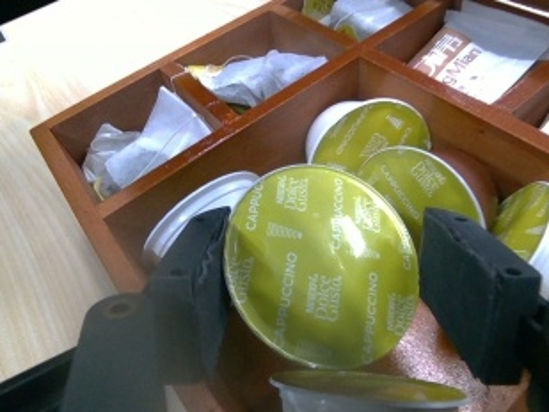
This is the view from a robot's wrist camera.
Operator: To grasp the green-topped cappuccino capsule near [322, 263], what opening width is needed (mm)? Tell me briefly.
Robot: Best guess: 42 millimetres.
